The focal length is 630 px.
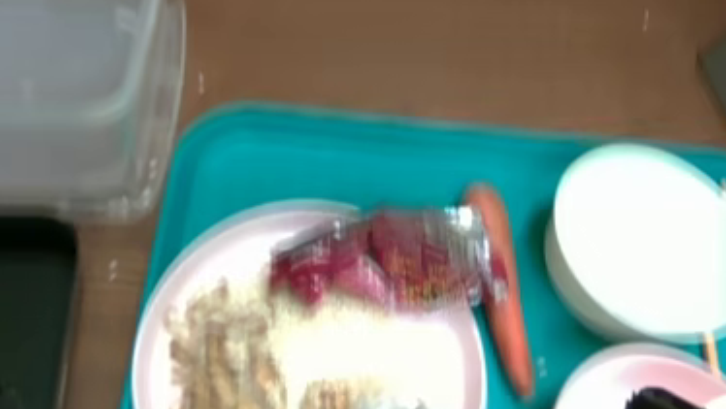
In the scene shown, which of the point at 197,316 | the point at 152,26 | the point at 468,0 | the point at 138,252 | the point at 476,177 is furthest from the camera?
the point at 468,0

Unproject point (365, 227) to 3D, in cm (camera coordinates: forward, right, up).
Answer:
(33.2, 0.1, -1.2)

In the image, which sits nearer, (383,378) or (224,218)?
(383,378)

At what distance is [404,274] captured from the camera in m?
0.347

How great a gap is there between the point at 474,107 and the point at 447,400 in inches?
8.34

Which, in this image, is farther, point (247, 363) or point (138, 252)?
point (138, 252)

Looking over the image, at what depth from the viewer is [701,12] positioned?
1.793 feet

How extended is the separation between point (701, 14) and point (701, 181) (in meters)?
0.229

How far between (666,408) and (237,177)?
340mm

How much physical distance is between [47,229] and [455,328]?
23.7cm

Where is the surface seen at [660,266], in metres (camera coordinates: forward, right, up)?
(0.367, 0.168, -0.035)

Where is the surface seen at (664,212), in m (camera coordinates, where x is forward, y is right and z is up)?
(0.384, 0.178, -0.004)

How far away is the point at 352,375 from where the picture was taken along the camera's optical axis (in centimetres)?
34.2

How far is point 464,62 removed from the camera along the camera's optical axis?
1.577 ft

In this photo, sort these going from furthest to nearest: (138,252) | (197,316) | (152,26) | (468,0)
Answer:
(468,0) > (138,252) > (197,316) > (152,26)

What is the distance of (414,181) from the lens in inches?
16.61

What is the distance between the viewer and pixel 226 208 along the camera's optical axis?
1.282 ft

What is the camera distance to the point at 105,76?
42.2 centimetres

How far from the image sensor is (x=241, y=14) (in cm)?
47.3

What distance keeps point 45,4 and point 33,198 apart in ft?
0.538

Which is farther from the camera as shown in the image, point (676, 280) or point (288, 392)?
point (676, 280)

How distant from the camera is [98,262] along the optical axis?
1.193 ft

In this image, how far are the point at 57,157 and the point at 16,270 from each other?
7.4 cm
